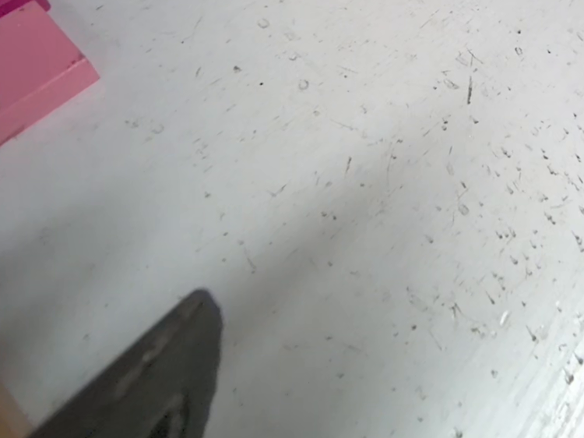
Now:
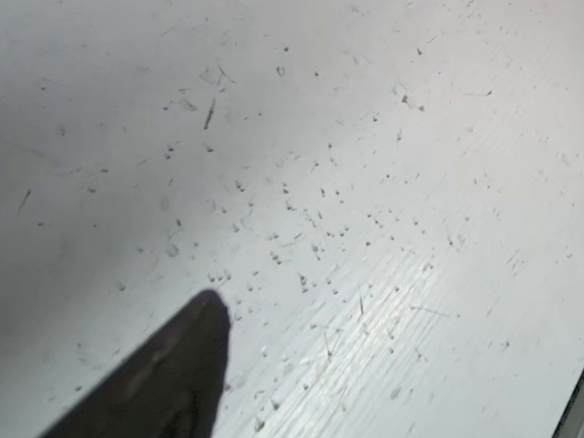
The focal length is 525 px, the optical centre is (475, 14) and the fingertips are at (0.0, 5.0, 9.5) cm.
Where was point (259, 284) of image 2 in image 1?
[541, 242]
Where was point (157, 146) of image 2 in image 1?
[435, 120]
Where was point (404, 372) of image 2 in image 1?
out of view
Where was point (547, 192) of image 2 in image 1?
out of view
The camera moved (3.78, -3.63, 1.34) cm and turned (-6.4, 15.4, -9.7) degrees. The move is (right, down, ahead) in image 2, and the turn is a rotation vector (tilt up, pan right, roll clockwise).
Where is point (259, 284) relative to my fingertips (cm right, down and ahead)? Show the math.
Match in image 1: (541, 242)
Lens distortion: small
Corrected for the turn = (541, 242) rotated by (6.4, -15.4, 9.7) degrees = (366, 173)
Shift in y = 173 - 284 = -111 px
Pixels from centre = 173 - 14 = 159 px
Depth = (focal length * move down - pixels from centre * move ahead) / shift = (525 * (-3.63) - 159 * 1.34) / (-111) = (-1905.75 - 213.06) / (-111) = -2118.81 / (-111) = 19.1 cm
Right of the camera ~ -7.9 cm
Down from the camera ~ 9.2 cm
Offset = (right, down, depth) - fingertips = (-7.9, 9.2, 19.1) - (0.0, 5.0, 9.5) = (-7.9, 4.2, 9.6) cm
Between the fingers? no
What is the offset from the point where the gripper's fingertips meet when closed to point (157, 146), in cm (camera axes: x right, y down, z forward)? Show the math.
Match in image 1: (435, 120)
Lens distortion: small
Corrected for the turn = (435, 120) rotated by (6.4, -15.4, 9.7) degrees = (275, 44)
Shift in x = 275 - 157 = 118 px
Pixels from centre = 275 - 475 = -200 px
Depth = (focal length * move right - pixels from centre * move ahead) / shift = (525 * 3.78 - (-200) * 1.34) / 118 = (1984.5 - (-268)) / 118 = 2252.5 / 118 = 19.1 cm
Right of the camera ~ -11.6 cm
Down from the camera ~ 4.5 cm
Offset = (right, down, depth) - fingertips = (-11.6, 4.5, 19.1) - (0.0, 5.0, 9.5) = (-11.6, -0.5, 9.6) cm
Between the fingers? no
